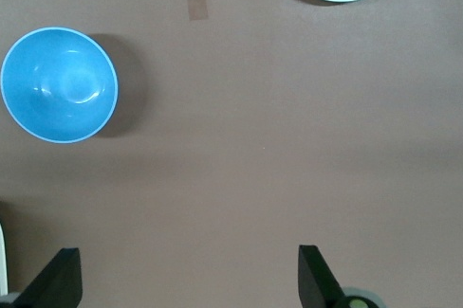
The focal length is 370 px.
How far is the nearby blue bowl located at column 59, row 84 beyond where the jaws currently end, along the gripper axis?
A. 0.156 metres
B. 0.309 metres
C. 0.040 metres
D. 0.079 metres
B
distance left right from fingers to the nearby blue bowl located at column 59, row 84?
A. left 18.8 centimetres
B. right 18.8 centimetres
A
